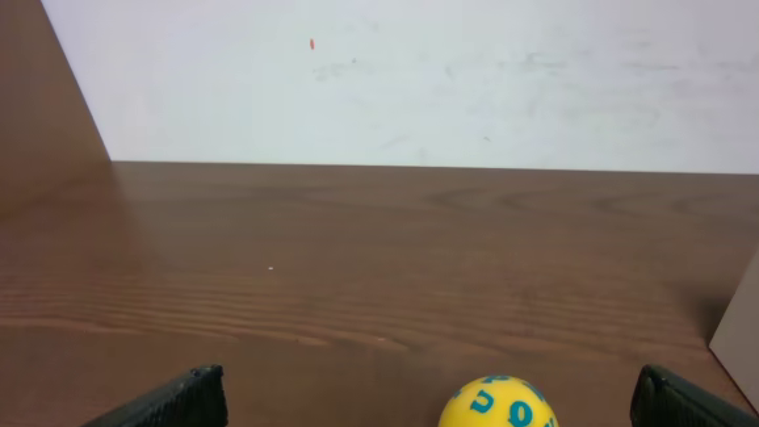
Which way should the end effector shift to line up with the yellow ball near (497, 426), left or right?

Easy: right.

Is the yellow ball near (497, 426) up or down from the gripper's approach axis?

The gripper should go down.

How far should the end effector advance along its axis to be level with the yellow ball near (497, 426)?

7.2 cm along the approach axis.

